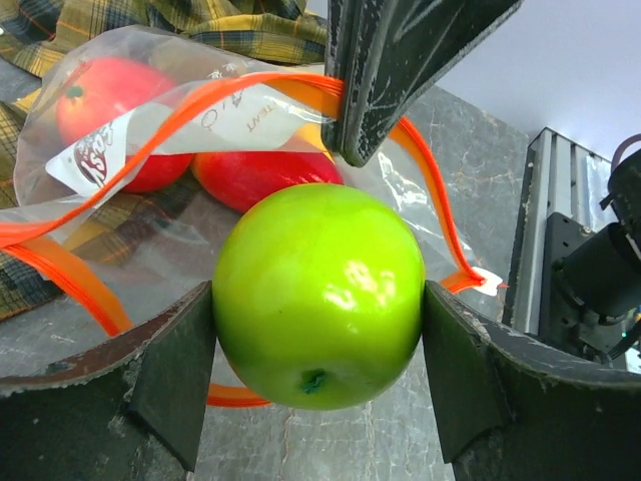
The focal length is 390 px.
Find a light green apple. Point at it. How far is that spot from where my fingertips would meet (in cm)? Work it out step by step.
Where the fingertips would meet: pixel (320, 290), depth: about 14.9 cm
Light green apple: pixel (318, 278), depth: about 10.9 cm
Ahead = object depth - fingertip depth = 10.9 - 14.9 = -4.0 cm
Right of the fingertips: about 0.0 cm
Down from the fingertips: about -0.9 cm
Straight-line distance = sqrt(ahead^2 + right^2 + down^2) = sqrt((-4.0)^2 + 0.0^2 + (-0.9)^2) = 4.1 cm
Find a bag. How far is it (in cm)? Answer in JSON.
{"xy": [85, 119], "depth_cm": 21.4}
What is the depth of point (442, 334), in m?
0.12
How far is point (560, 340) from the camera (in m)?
0.30
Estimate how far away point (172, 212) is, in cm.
27.2
